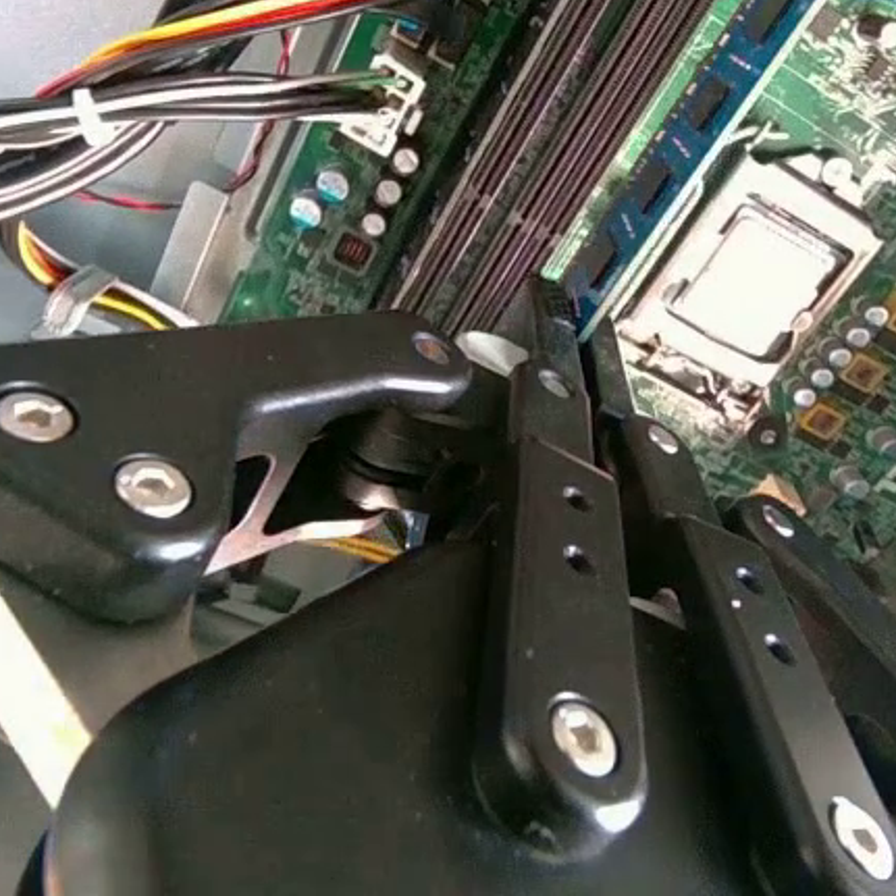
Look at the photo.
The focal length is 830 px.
Query: 1 inch of clearance, enough for the CPU socket near x=772, y=252?
Result: No.
Query: What distance is the CPU socket near x=772, y=252 from the camera at? I need it in inches.
Result: 8.3 inches.
